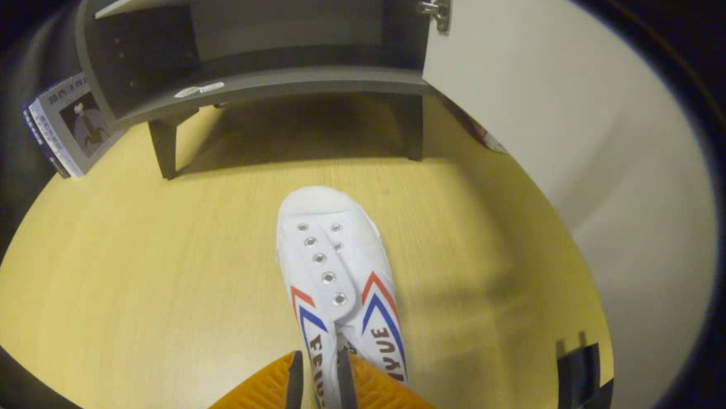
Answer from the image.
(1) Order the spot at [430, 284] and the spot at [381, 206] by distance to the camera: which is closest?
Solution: spot at [430, 284]
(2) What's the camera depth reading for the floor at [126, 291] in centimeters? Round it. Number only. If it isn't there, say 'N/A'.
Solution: 18
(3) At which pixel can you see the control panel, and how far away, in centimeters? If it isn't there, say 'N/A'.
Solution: N/A
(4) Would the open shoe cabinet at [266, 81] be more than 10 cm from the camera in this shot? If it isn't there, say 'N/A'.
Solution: Yes
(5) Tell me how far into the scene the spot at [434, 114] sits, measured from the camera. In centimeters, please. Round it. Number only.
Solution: 44
